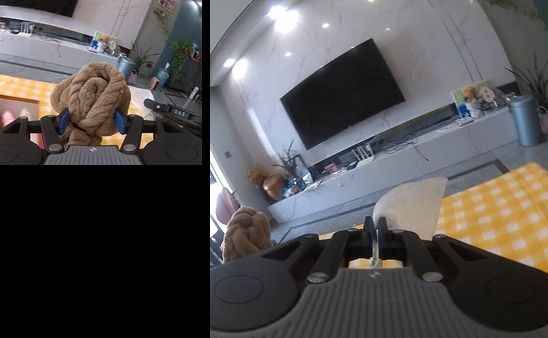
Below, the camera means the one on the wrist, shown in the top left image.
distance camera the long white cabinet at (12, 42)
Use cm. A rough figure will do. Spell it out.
One hundred twenty-seven centimetres.

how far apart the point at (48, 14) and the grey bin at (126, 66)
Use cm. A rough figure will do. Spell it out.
One hundred twenty-nine centimetres.

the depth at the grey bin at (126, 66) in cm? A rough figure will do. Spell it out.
One hundred seventy centimetres.

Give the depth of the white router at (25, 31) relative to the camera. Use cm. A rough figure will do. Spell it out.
One hundred forty centimetres.

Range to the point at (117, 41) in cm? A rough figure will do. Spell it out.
One hundred ninety-four centimetres.

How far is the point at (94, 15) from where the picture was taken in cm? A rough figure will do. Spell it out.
One hundred sixty-two centimetres.

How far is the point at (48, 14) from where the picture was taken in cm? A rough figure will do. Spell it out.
One hundred forty-three centimetres.

